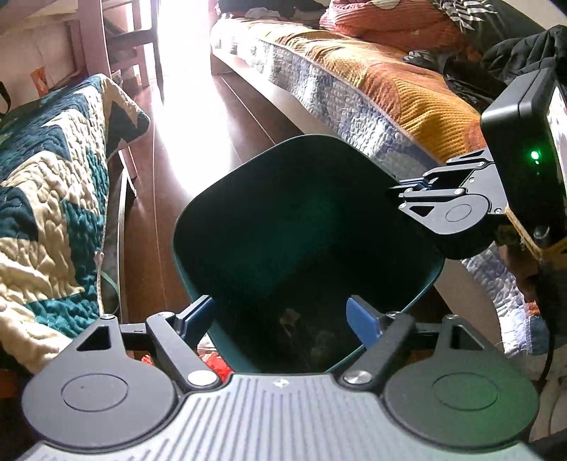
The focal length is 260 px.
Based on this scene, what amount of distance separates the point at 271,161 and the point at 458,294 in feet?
1.000

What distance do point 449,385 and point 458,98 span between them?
405 millimetres

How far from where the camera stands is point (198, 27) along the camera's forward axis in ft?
3.985

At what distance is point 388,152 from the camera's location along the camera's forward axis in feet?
1.139

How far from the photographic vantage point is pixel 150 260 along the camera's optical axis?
55.5cm

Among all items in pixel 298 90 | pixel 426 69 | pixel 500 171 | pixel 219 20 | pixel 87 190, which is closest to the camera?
pixel 500 171

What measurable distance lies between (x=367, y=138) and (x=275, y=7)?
3.832 feet

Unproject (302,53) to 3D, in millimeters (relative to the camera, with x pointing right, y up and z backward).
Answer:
(49, 404, -486)

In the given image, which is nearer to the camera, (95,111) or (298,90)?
(95,111)

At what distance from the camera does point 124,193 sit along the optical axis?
22.07 inches

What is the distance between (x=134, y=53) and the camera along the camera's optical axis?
3.809 ft

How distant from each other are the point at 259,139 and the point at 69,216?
75.8 cm

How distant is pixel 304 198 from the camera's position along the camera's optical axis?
1.080 feet

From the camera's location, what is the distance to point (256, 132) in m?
0.932

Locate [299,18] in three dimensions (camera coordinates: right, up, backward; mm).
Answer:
(101, 1171, -1068)

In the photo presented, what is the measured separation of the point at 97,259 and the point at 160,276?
237 millimetres

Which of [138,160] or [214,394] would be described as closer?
[214,394]

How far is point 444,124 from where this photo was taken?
265 millimetres

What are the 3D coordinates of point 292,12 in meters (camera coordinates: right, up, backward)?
(0.064, 1.193, -1.042)

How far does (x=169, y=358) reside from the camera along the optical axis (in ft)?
0.219

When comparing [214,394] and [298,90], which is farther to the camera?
[298,90]

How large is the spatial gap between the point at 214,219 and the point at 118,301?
231 millimetres

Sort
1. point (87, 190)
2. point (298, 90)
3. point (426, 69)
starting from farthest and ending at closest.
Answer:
point (298, 90) > point (426, 69) > point (87, 190)
